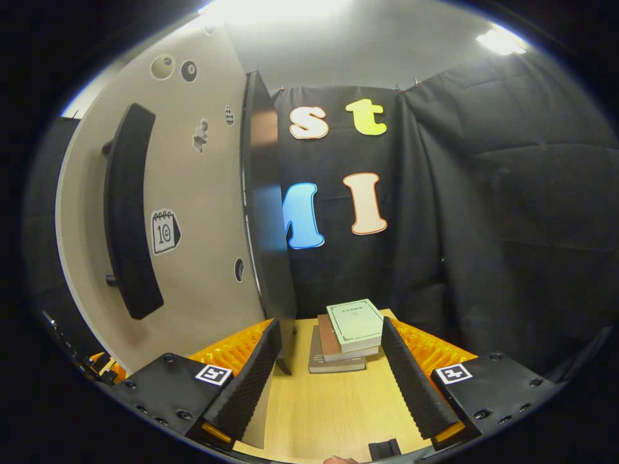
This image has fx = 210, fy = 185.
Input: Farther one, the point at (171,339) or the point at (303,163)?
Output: the point at (303,163)
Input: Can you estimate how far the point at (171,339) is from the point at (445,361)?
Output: approx. 18.2 cm
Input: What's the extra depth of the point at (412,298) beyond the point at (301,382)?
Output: approx. 40.1 cm
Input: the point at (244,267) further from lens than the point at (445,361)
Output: yes
